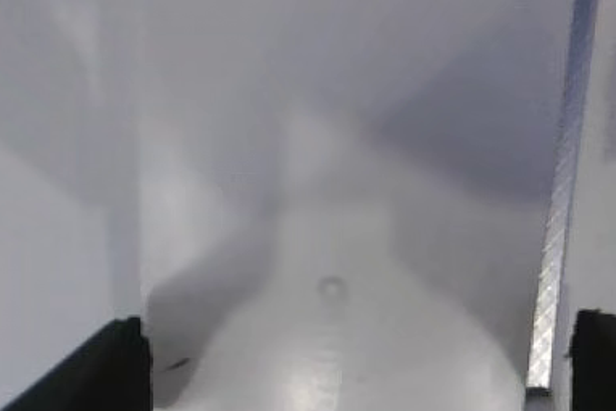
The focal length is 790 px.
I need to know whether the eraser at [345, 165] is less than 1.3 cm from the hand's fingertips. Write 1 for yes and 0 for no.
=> 0
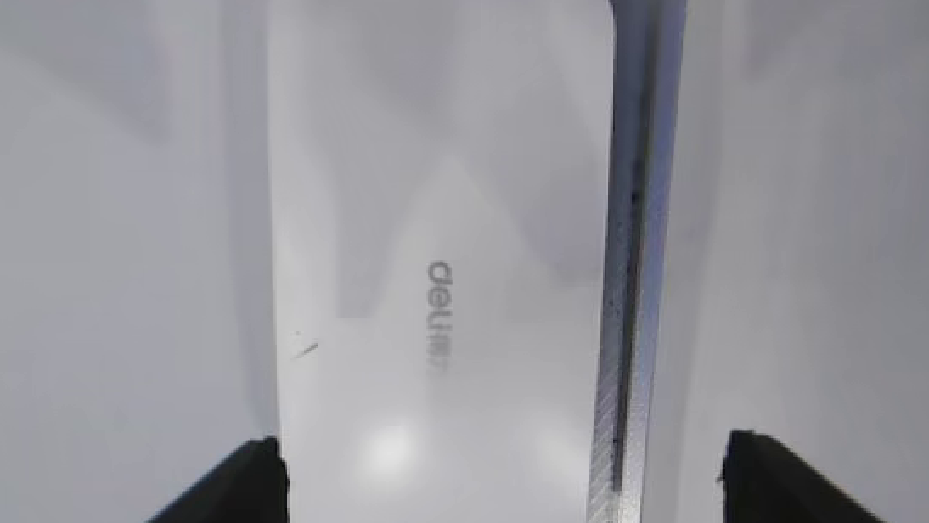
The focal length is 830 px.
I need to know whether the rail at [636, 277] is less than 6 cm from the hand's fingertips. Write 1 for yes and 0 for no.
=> 0
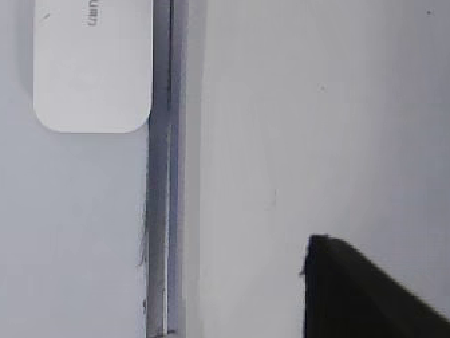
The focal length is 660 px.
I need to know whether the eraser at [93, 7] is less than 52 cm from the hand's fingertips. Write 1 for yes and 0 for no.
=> 1
